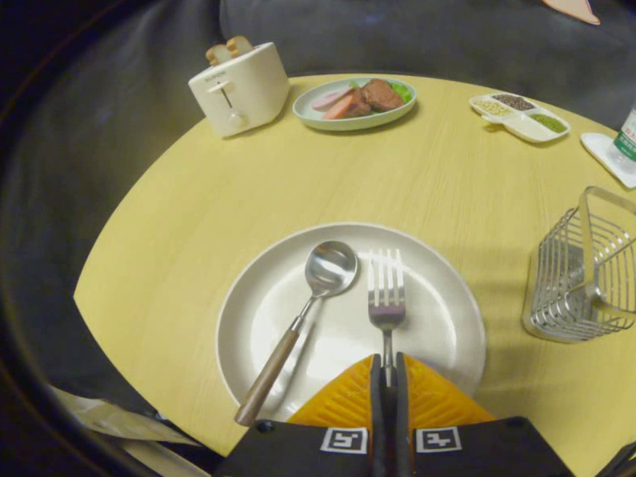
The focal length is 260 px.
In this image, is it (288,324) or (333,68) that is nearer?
(288,324)

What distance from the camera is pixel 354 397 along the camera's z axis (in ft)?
0.303

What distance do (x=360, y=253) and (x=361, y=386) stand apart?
14.8 cm

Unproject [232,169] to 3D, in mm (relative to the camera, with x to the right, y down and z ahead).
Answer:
(-144, -126, 397)

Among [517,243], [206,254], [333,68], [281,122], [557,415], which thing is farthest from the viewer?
[333,68]

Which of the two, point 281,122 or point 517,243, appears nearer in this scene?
point 517,243

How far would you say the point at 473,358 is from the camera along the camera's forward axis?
0.472 feet

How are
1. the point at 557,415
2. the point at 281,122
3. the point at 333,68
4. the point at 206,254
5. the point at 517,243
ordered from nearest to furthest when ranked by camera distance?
the point at 557,415, the point at 517,243, the point at 206,254, the point at 281,122, the point at 333,68

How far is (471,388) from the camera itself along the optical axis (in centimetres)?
12.7

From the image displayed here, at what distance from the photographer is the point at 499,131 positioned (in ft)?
0.965

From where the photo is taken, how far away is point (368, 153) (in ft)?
1.082

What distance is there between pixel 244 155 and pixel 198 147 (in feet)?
0.570

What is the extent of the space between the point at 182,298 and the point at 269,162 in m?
0.242

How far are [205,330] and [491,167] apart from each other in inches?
15.63

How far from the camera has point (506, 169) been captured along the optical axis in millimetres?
255

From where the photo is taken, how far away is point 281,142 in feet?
1.320

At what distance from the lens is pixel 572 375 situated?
4.46 inches

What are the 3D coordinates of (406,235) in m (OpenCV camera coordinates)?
(0.074, -0.003, 0.212)

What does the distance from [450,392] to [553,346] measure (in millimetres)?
155

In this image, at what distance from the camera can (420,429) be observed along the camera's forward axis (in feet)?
0.191

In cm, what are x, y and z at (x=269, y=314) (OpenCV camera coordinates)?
(-4.7, 7.5, 22.4)

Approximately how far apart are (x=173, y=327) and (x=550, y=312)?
0.374 metres

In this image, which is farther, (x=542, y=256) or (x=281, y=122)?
(x=281, y=122)
